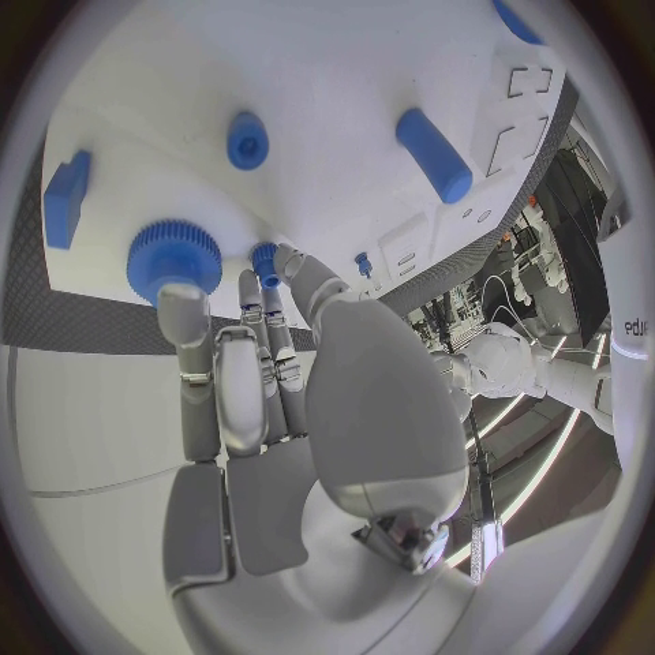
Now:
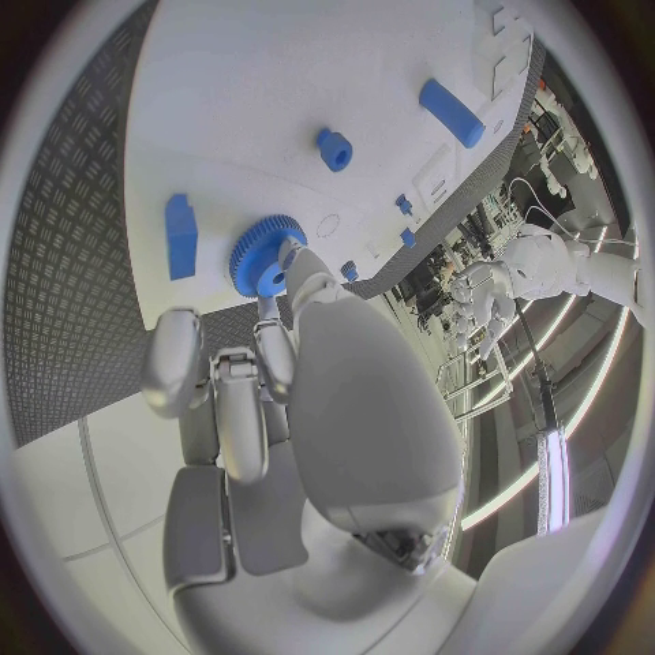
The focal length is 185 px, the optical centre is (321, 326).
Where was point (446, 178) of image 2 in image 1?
[418, 252]
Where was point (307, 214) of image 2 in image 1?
[230, 231]
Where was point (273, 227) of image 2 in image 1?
[174, 229]
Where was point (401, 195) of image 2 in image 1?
[363, 253]
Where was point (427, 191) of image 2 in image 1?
[394, 259]
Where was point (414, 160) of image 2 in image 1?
[383, 215]
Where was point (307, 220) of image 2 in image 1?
[230, 238]
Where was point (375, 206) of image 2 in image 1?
[327, 254]
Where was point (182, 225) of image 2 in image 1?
moved
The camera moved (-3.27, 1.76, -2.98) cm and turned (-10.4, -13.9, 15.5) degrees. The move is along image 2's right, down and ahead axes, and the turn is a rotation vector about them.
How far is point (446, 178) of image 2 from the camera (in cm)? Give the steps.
Match in image 1: (418, 252)
Lens distortion: too large to triangulate
Depth by eye ≈ 18.2 cm
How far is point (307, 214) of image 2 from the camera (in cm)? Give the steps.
Match in image 1: (230, 231)
Lens distortion: too large to triangulate
Depth by eye ≈ 12.9 cm
